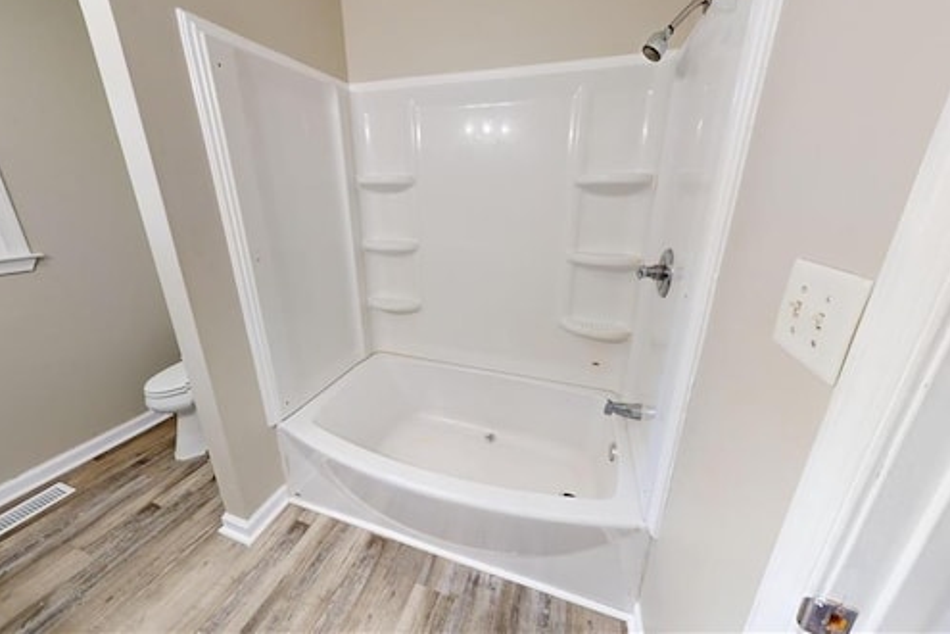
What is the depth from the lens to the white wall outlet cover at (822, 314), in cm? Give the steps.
Opposite edges: (846, 271), (811, 372)
Actual size parallel to the image plane ≈ 12.4 cm
Apparent size = √((846 - 811)² + (372 - 271)²) = 107 px
Focal length ≈ 360 px
Distance = focal length × actual size / apparent size = 360 × 12.4 / 107 = 41.7 cm
